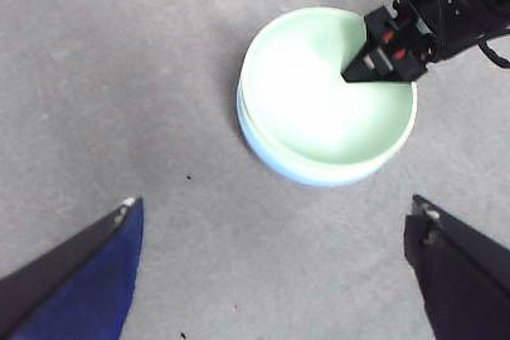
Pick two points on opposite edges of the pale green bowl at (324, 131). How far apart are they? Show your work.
True span ≈ 14.6 cm
Edge pixels: (263, 29), (376, 169)
Span in pixels = sqrt((376 - 263)^2 + (169 - 29)^2) = 180 px
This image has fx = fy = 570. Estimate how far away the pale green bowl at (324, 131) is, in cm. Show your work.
Distance from the camera = focal length * true span / span in pixels = 570 * 14.6 / 180 = 46.2 cm
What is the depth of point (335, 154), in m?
0.454
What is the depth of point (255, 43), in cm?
46.3
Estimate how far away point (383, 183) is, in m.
0.500
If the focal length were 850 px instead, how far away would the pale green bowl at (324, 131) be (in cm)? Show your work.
Distance from the camera = focal length * true span / span in pixels = 850 * 14.6 / 180 = 68.9 cm
